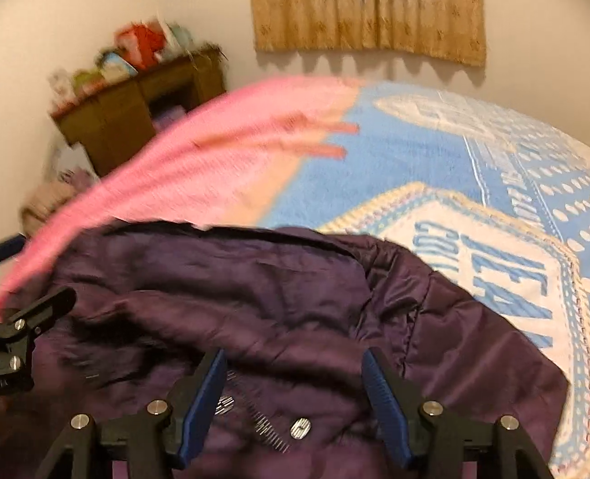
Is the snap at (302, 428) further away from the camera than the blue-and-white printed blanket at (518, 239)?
no

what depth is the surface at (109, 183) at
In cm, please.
40.9 cm

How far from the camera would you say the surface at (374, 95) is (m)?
0.657 m

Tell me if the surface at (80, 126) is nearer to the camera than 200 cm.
yes

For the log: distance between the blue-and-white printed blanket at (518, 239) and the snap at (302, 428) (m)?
0.284 m

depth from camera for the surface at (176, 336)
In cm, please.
14.3 cm

